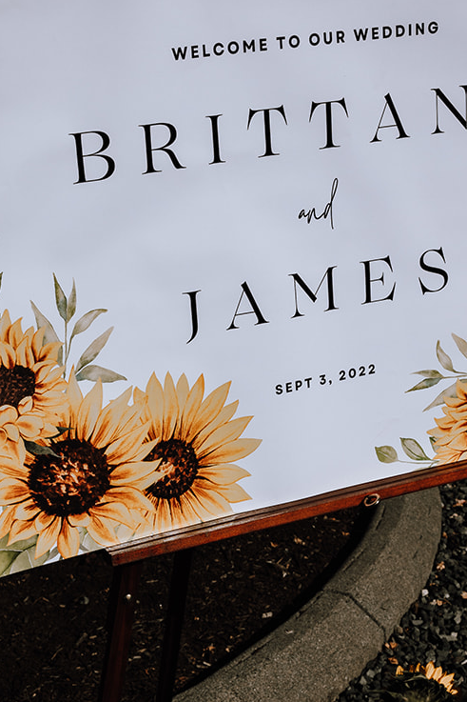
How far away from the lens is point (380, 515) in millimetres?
3498

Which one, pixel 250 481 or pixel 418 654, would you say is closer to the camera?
pixel 250 481

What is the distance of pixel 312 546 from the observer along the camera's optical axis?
11.5 ft

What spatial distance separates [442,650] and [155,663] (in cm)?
83

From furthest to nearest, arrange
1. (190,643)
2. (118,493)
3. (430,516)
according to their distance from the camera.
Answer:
(430,516)
(190,643)
(118,493)

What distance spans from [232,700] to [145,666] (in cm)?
44

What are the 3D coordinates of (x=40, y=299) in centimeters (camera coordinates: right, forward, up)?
(-23, 132, 6)

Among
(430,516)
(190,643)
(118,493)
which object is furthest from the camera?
(430,516)

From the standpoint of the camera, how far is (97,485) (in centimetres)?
138

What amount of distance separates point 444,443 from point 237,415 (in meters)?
0.35

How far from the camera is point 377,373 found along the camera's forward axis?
1569 millimetres

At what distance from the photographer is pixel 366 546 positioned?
328 centimetres

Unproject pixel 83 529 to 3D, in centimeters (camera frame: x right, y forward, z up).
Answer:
(-19, 138, -23)

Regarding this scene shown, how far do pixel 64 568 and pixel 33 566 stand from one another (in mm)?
2136

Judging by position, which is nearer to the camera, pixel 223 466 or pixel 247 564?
pixel 223 466

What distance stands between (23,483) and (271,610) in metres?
1.94

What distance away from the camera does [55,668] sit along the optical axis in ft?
9.46

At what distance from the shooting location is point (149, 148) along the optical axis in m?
1.36

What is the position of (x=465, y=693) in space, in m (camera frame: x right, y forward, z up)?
(0.47, 2.15, -0.69)

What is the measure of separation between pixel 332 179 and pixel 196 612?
1.95 m

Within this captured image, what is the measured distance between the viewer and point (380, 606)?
119 inches

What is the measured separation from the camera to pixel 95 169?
1.33 meters

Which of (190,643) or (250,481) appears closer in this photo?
(250,481)
